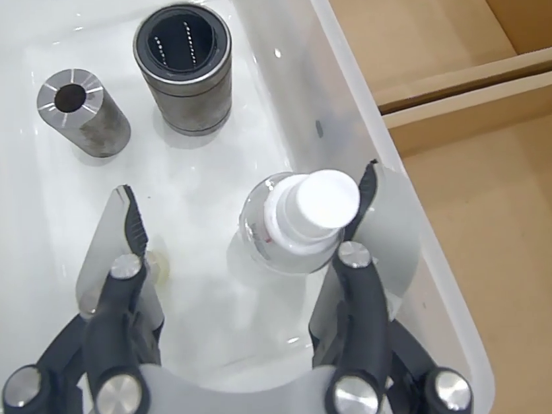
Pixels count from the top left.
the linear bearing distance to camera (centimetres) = 16
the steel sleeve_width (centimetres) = 4
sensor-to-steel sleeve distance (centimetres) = 17
